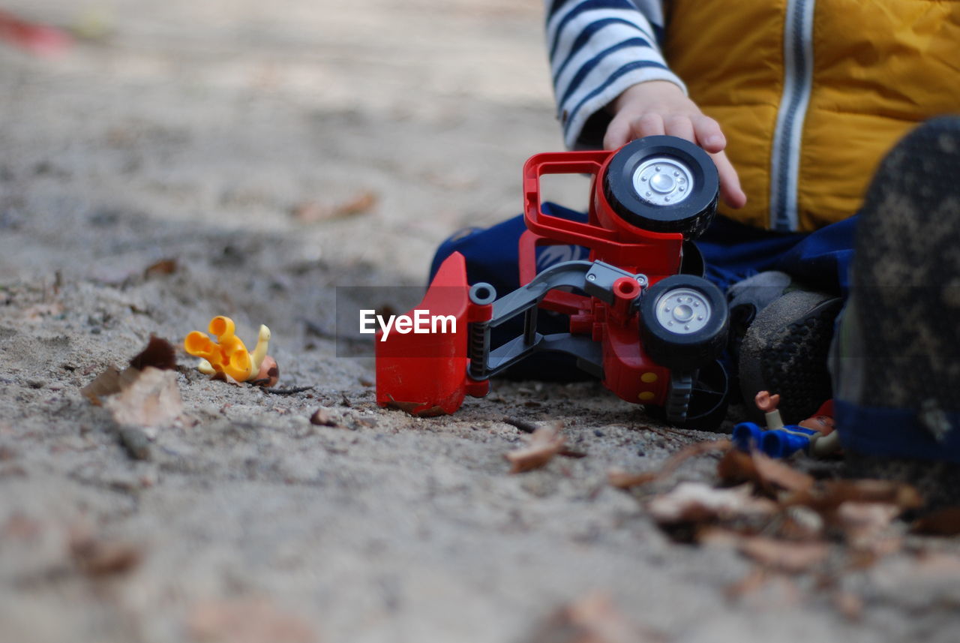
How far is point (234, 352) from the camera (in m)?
1.057
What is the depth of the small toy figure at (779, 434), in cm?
95.4
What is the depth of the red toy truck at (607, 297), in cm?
101.0
